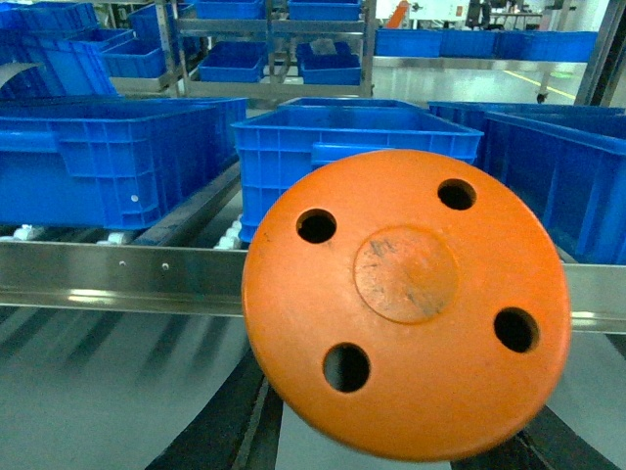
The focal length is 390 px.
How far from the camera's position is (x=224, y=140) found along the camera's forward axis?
1.08 m

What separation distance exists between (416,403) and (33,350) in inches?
40.47

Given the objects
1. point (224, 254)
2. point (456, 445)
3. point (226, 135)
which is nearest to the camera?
point (456, 445)

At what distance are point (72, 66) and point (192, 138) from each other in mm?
697

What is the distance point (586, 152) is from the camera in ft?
1.72

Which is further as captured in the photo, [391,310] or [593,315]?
[593,315]

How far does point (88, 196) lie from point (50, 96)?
67.5cm

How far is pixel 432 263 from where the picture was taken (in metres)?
0.08

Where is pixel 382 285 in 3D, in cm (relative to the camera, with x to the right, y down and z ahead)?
(1.2, 0.8, 7.5)

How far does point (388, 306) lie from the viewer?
74 millimetres

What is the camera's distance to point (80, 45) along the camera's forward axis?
1.20 meters

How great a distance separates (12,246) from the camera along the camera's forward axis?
1.633 ft

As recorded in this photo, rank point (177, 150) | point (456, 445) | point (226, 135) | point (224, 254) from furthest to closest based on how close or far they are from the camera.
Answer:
point (226, 135), point (177, 150), point (224, 254), point (456, 445)

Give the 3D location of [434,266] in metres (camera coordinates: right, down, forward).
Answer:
(0.022, 0.005, 0.075)

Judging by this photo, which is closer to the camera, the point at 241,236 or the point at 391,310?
the point at 391,310

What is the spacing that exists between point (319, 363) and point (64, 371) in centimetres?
92.5

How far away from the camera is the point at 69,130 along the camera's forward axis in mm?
526

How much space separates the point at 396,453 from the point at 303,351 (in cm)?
2.3

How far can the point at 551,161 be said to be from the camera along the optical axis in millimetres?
618

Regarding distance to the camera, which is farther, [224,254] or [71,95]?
[71,95]

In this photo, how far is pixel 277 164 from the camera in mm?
509

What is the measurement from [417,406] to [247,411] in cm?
3.0

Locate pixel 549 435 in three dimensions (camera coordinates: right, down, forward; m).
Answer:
(0.039, 0.033, 0.067)
